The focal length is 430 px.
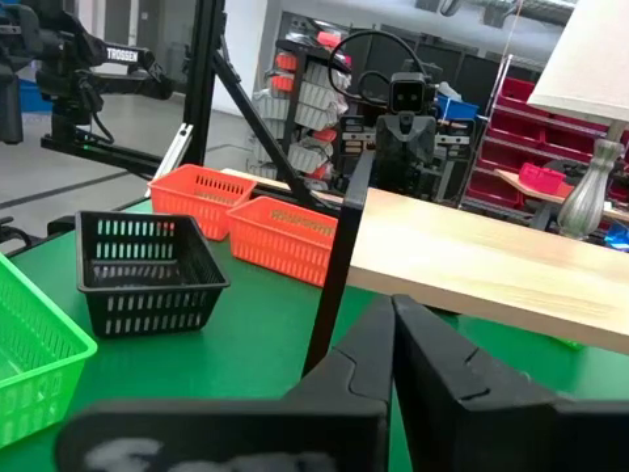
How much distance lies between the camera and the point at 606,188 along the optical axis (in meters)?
0.579

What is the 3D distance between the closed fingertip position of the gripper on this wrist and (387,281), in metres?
0.111

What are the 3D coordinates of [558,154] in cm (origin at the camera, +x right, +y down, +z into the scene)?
(205.0, -68.8, 339.8)

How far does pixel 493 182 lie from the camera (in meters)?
3.608

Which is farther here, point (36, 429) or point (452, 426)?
point (36, 429)

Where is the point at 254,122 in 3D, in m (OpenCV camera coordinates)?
(-0.098, -0.189, 0.721)

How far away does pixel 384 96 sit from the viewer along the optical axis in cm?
57.8

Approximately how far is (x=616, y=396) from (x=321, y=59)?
235.8 cm

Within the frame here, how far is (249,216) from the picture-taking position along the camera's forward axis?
0.567 metres

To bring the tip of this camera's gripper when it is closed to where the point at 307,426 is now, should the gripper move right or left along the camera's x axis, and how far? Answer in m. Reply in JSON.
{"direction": "left", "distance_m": 0.020}

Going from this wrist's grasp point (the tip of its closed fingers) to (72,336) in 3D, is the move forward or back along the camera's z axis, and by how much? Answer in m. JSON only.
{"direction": "forward", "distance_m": 0.149}

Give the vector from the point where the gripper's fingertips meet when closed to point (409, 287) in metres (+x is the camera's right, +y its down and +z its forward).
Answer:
(0.030, 0.008, 0.109)

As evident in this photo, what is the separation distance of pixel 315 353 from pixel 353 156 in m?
0.390

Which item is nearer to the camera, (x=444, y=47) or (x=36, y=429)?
(x=36, y=429)

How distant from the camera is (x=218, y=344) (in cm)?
37.0

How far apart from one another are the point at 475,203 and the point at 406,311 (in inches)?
153.03

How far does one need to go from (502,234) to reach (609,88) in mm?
271

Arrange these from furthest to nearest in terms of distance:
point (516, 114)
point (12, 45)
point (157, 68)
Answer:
point (516, 114) → point (157, 68) → point (12, 45)

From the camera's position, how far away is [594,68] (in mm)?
477

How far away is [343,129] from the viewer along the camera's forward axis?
57.8 centimetres

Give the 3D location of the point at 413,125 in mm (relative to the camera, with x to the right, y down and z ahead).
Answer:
(128, -142, 537)

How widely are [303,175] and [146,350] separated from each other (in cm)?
237.1

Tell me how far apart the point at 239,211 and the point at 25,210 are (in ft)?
7.561

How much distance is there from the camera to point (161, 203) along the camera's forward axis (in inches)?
21.18

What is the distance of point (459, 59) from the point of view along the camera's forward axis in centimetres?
349.7

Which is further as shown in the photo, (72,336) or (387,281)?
(72,336)

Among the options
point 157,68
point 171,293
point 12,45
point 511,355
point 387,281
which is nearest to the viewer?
point 387,281
